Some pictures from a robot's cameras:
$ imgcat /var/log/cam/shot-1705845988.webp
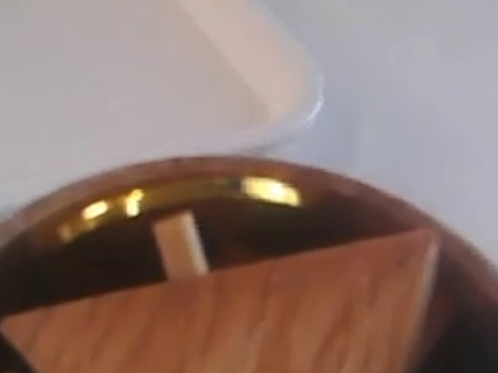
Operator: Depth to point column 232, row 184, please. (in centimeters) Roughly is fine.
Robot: Roughly 12 centimeters.
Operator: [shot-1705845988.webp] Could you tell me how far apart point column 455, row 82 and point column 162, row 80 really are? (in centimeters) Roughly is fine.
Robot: Roughly 9 centimeters.
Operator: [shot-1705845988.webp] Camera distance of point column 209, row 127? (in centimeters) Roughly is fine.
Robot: Roughly 25 centimeters.
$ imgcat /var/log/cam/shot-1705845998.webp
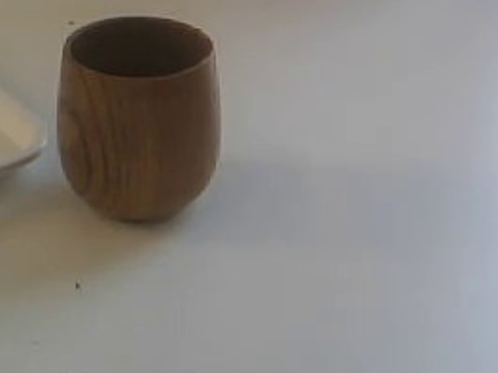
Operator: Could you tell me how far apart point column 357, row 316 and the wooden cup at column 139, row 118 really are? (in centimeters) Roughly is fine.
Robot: Roughly 13 centimeters.
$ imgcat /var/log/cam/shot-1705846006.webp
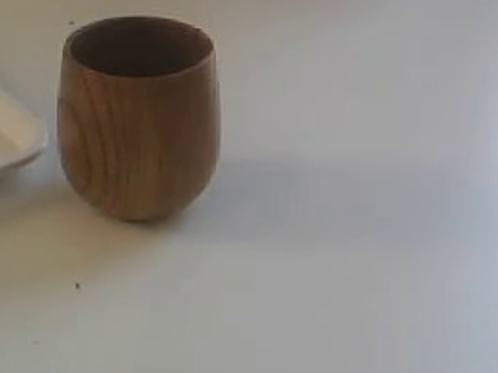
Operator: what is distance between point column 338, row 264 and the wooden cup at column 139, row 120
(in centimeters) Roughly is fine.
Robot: Roughly 12 centimeters.
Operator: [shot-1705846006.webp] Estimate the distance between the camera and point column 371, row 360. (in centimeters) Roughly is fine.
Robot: Roughly 39 centimeters.
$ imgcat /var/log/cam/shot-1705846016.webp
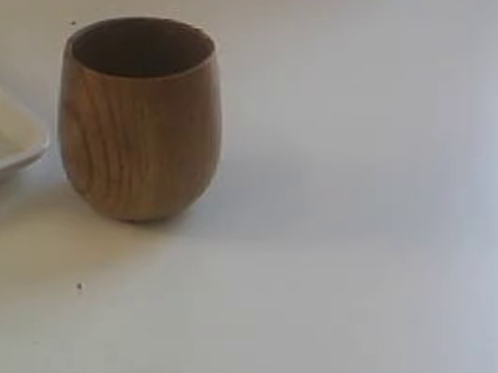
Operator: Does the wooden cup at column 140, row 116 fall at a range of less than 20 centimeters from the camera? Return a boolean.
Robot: False
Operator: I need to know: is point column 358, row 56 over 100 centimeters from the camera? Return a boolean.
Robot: False
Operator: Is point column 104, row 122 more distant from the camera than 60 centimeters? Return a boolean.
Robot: False
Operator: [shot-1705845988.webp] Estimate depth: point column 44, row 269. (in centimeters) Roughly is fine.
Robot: Roughly 11 centimeters.
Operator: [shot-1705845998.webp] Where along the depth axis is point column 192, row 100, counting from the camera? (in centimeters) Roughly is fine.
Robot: Roughly 42 centimeters.
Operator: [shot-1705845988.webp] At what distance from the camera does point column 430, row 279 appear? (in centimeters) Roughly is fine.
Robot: Roughly 10 centimeters.
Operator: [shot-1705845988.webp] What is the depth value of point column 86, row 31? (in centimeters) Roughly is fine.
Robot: Roughly 28 centimeters.
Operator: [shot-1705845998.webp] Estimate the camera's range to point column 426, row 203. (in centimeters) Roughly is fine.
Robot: Roughly 50 centimeters.
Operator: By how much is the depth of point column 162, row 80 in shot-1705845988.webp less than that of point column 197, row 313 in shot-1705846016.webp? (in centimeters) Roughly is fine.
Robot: 14 centimeters.
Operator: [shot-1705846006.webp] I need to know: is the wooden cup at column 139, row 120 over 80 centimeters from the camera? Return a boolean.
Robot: False
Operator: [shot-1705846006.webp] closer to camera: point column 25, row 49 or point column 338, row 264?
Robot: Point column 338, row 264.
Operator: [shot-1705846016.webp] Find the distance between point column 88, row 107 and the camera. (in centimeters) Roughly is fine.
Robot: Roughly 43 centimeters.
